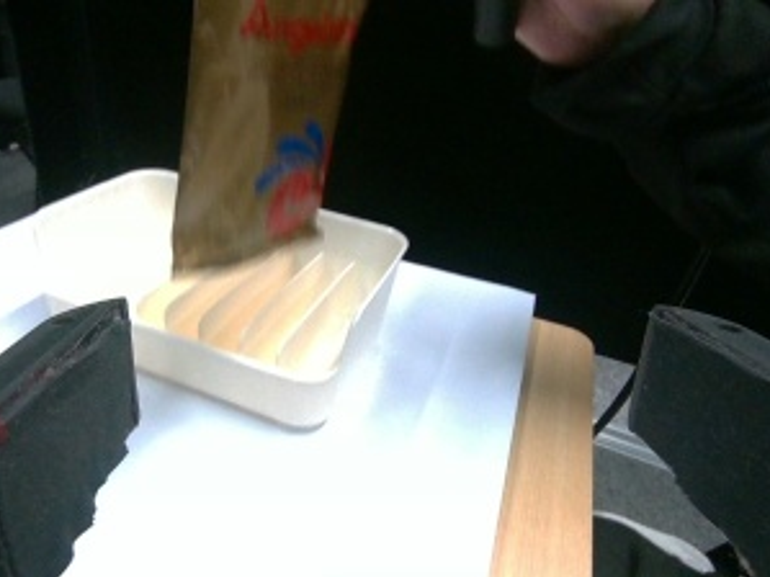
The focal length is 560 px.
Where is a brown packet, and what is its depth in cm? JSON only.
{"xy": [269, 45], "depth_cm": 21.2}
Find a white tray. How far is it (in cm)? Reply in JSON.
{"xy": [253, 343], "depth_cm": 34.7}
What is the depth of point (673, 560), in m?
0.377
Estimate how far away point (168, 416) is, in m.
0.356
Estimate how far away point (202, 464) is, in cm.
32.6
